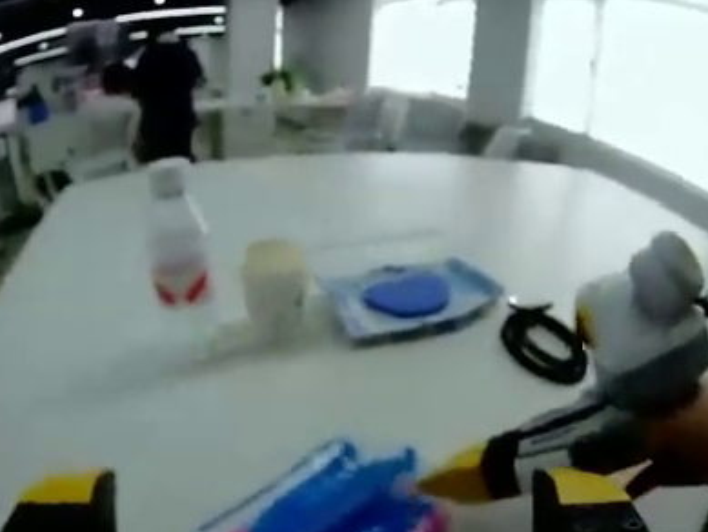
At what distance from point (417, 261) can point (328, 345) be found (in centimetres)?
22.8

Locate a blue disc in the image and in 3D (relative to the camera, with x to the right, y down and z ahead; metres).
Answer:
[410, 296], at (0.064, 0.033, 0.433)

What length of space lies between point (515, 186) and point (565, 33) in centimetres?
215.7

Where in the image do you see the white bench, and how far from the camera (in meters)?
[88, 410], 0.247 meters

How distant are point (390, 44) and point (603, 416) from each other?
464.4 cm

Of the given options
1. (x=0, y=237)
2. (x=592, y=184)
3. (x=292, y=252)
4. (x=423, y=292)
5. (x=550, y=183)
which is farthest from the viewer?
(x=0, y=237)

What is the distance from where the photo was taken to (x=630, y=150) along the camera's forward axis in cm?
196.9

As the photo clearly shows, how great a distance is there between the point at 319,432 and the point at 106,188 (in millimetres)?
846

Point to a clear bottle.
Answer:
(175, 241)

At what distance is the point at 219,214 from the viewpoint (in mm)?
650

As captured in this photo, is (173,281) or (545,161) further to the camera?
(545,161)

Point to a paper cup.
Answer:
(275,286)

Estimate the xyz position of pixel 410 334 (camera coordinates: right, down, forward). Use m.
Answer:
(0.058, 0.069, 0.390)

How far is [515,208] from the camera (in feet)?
2.80

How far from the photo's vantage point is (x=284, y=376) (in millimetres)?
318

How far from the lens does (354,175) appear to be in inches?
36.95

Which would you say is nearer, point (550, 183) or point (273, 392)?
point (273, 392)

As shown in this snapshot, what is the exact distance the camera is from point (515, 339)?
1.256 feet

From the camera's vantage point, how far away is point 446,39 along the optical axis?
3.22m

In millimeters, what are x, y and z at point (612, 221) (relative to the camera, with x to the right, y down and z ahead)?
(748, -150, 934)

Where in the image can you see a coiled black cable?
(541, 339)

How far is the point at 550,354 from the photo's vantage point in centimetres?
36.1
